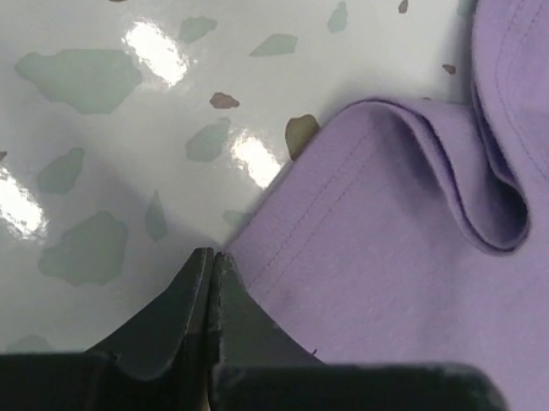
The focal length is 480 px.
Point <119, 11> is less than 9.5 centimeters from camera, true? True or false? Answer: false
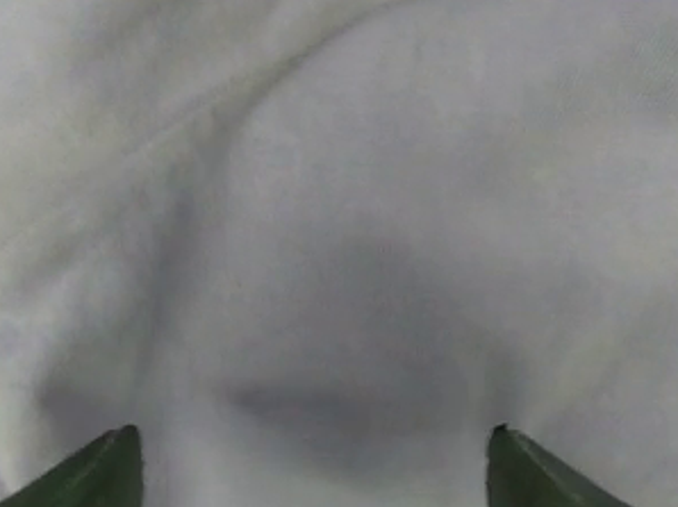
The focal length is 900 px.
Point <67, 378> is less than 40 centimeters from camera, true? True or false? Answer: true
